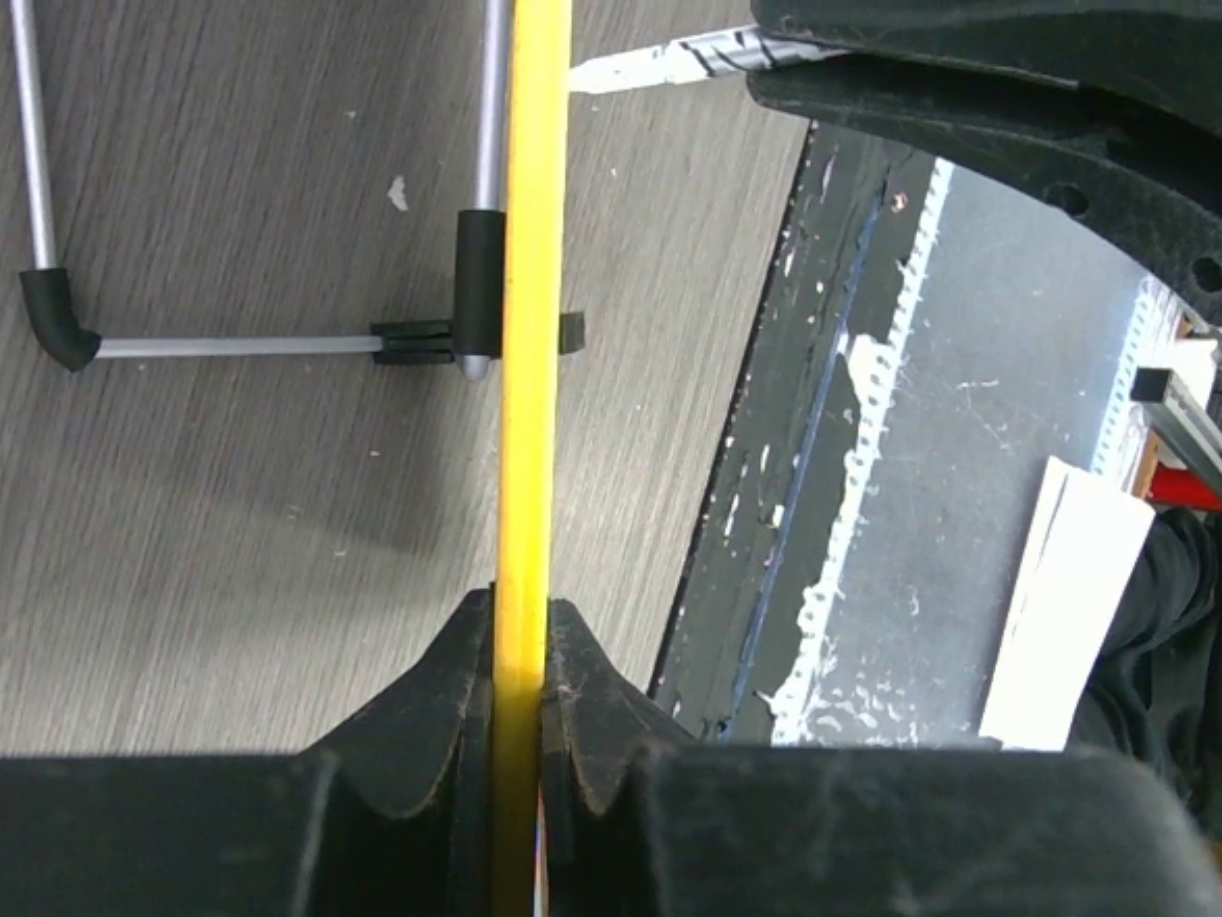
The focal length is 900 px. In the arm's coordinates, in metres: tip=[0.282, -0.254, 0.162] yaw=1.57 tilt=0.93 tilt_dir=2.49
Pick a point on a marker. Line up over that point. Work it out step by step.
Marker: at (734, 50)
Going straight down, the gripper lands at: (206, 496)
Error right in the image: about 0.092 m
Error up in the image: about 0.112 m
Image right, in the arm's axes = (cos(yaw), sin(yaw)) = (cos(1.57), sin(1.57)) = (0.001, 1.000)
Image up, in the arm's axes = (-sin(yaw), cos(yaw)) = (-1.000, 0.001)
Move = error right * image right + error up * image up = 0.092 * (0.001, 1.000) + 0.112 * (-1.000, 0.001) = (-0.112, 0.092) m
New position = tip + move = (0.282, -0.254) + (-0.112, 0.092) = (0.170, -0.162) m
Distance to move = sqrt((-0.112)^2 + 0.092^2) = 0.145 m
Lined up to begin with (within 0.02 m)? 0.145 >= 0.02, so no
